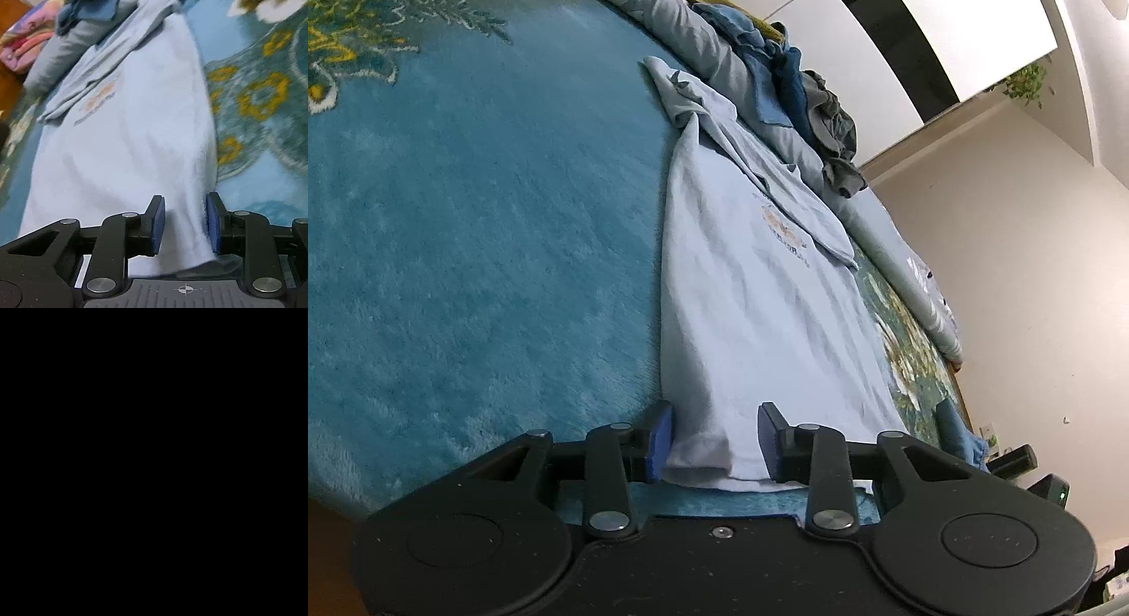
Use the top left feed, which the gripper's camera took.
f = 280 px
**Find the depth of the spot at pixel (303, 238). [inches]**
Around 3 in

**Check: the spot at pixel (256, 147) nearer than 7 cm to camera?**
No

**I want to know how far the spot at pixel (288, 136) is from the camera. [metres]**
Around 0.14 m

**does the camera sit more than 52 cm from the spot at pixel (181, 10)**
No

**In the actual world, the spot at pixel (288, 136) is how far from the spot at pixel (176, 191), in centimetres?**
Around 7 cm

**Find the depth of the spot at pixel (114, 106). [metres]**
Around 0.33 m

